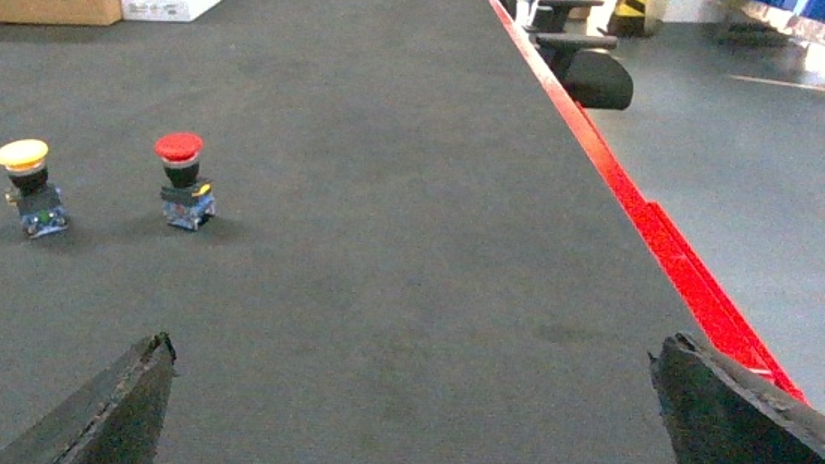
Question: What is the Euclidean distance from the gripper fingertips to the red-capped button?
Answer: 0.435 m

